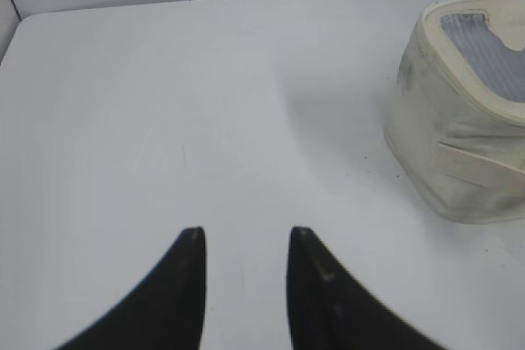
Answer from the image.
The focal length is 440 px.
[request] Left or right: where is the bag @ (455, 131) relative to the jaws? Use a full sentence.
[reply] With respect to the fingers, the bag @ (455, 131) is located on the right.
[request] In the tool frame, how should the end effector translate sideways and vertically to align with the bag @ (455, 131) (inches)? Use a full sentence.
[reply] Aligning the claw with the bag @ (455, 131) in the end effector's frame takes 6.4 in right and 1.6 in down.
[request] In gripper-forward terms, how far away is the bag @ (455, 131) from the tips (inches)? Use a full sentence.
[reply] The approach-axis offset between the TCP and the bag @ (455, 131) is 8.7 in.
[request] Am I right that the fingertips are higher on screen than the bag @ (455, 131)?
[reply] No.
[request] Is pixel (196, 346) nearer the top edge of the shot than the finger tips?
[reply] No.
